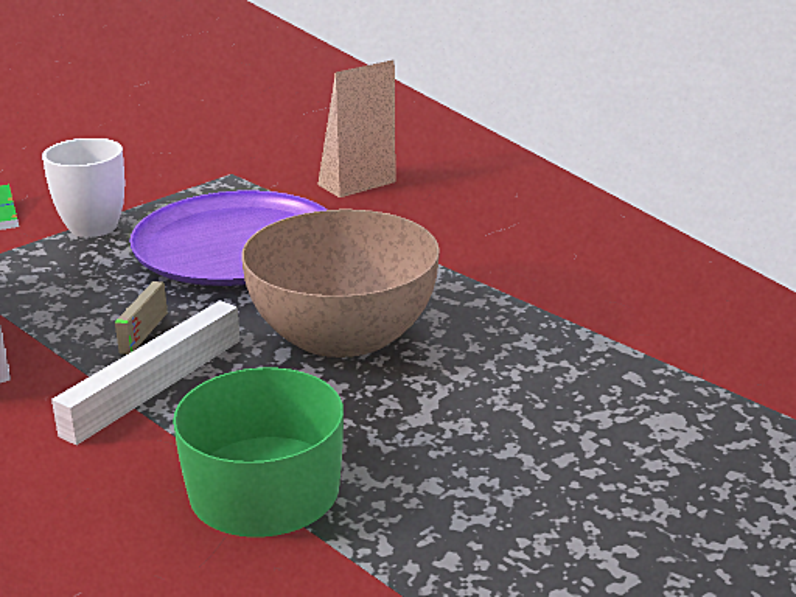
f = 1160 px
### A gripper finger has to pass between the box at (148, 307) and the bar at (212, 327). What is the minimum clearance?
29 mm

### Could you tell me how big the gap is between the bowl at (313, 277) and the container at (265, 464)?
64 mm

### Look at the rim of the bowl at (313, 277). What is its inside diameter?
117 mm

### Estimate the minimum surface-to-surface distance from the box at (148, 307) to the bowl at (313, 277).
60 mm

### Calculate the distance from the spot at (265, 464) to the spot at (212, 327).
178 mm

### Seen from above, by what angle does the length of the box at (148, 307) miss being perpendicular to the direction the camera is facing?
76°

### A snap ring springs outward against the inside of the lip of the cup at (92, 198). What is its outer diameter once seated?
52 mm

